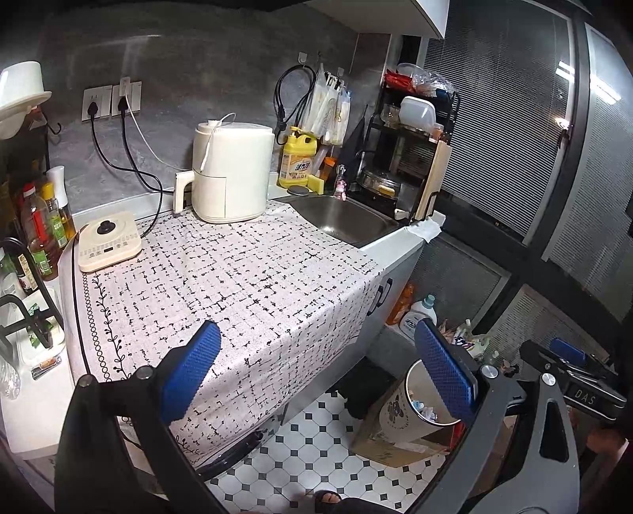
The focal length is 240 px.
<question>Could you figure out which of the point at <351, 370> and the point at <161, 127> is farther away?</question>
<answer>The point at <351, 370></answer>
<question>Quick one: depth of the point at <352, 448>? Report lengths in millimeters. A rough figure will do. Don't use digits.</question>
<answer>Eight hundred seventy millimetres</answer>
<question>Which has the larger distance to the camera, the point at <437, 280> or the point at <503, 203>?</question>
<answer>The point at <437, 280></answer>
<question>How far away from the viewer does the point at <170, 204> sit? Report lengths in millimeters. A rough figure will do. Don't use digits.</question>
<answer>Six hundred fifty-four millimetres</answer>
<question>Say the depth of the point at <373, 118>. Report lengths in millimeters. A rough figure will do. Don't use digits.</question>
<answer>Eight hundred fifty-eight millimetres</answer>
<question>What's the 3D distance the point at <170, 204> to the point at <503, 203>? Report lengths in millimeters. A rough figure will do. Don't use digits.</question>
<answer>One thousand two hundred fifty-one millimetres</answer>
